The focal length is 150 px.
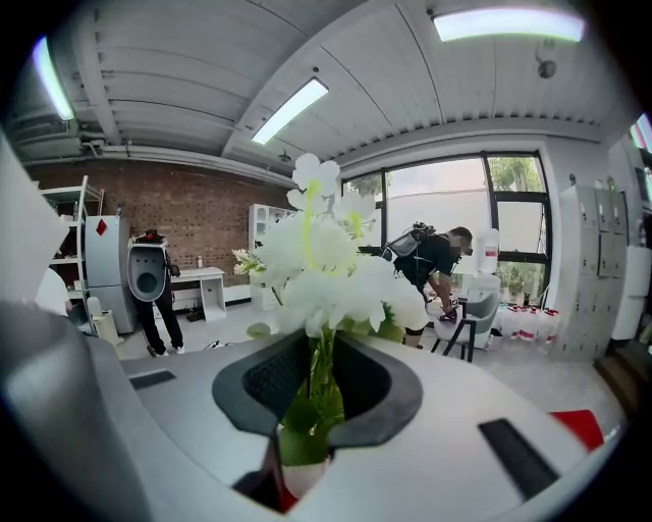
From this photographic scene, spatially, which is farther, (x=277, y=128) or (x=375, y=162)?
(x=375, y=162)

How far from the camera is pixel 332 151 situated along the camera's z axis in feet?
8.520

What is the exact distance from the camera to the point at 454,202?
6.121 feet

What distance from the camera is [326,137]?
217.3 cm

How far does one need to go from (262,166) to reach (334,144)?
1728 millimetres

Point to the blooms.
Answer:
(328, 268)

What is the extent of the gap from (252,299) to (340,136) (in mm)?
3403

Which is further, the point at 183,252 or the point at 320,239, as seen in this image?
the point at 183,252

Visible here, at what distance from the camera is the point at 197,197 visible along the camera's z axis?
2151mm

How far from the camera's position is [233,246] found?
2735 millimetres

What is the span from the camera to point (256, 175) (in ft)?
8.935

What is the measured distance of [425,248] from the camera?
3.517 ft

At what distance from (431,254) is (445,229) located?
4.893 ft

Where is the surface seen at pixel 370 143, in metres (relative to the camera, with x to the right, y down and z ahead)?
(0.819, -1.973, 2.260)

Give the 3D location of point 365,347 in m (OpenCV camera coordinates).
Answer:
(0.021, 0.045, 0.070)

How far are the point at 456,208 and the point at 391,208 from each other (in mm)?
1087

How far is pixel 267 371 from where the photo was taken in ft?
0.215

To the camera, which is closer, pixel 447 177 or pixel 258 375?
pixel 258 375

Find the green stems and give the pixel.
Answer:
(319, 393)
